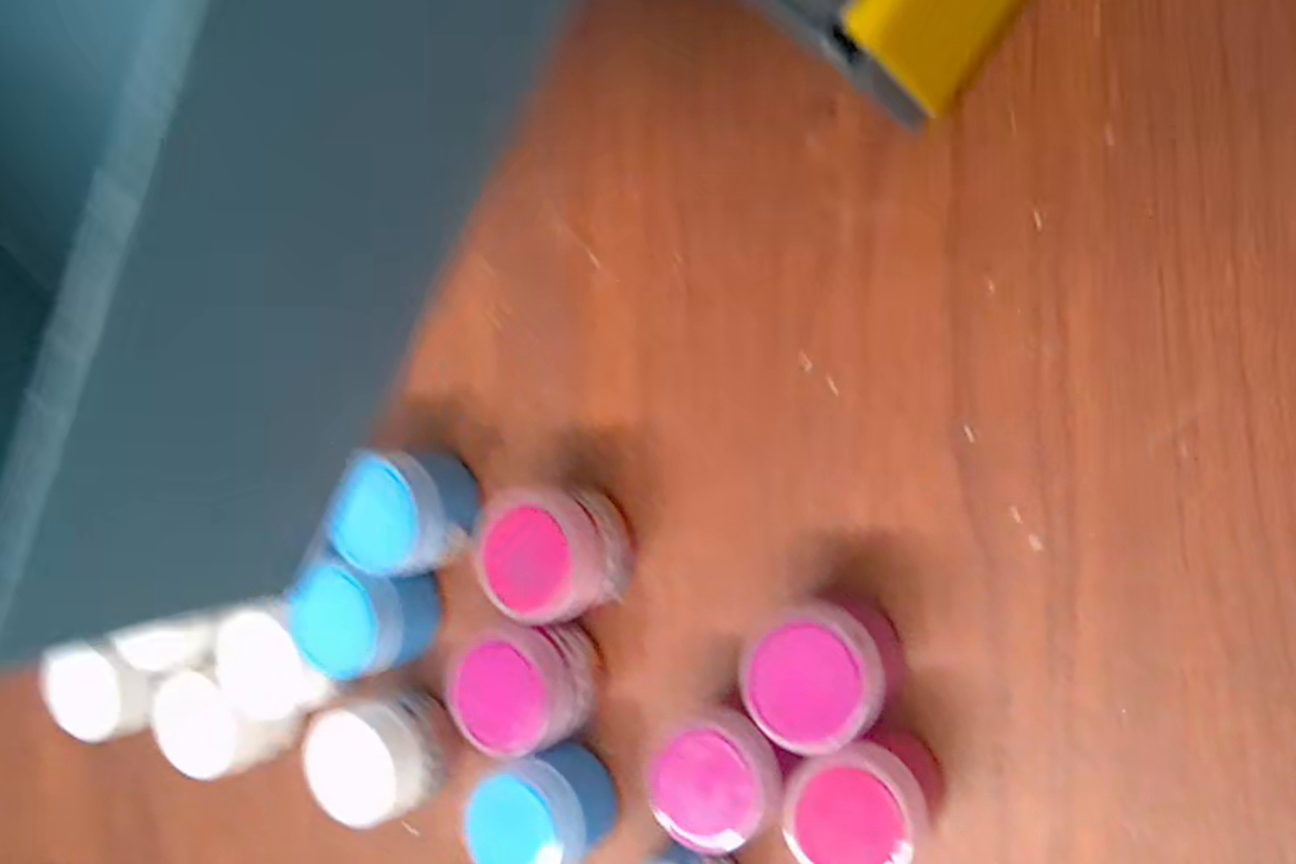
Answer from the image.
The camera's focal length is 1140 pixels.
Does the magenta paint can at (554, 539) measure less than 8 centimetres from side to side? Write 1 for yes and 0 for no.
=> 1
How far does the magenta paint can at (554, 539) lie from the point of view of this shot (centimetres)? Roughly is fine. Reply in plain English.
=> From the look of it, the magenta paint can at (554, 539) is 31 centimetres from the camera.
